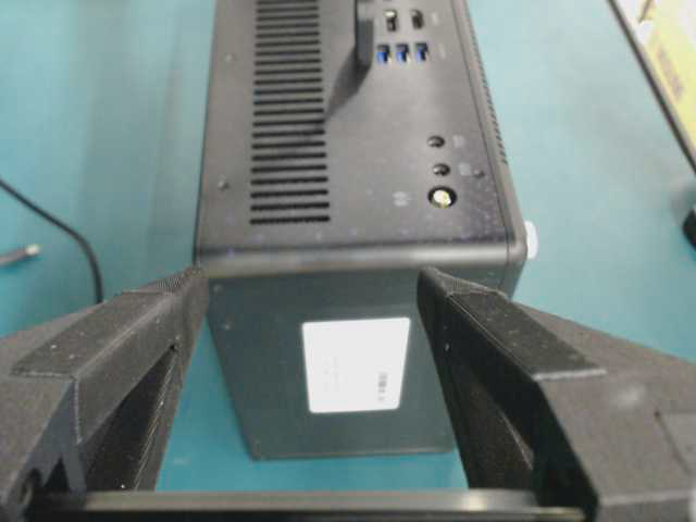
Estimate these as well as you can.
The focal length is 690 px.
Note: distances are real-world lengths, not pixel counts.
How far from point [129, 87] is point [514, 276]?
around 466 mm
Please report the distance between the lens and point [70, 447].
around 90 mm
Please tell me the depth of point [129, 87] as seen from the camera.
around 618 mm
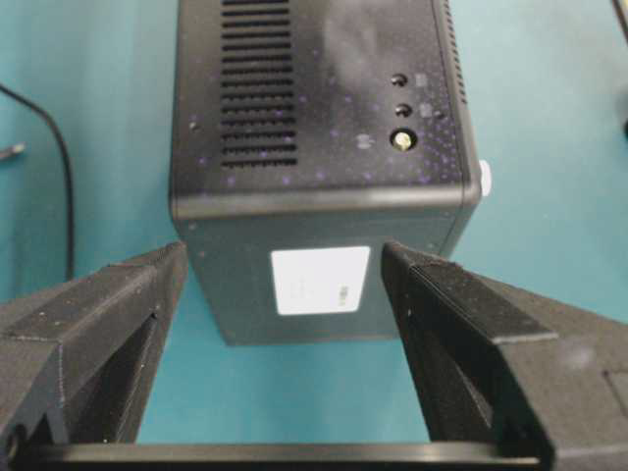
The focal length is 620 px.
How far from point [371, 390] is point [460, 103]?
around 212 mm
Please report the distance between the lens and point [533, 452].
around 87 mm
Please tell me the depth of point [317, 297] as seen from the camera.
around 324 mm
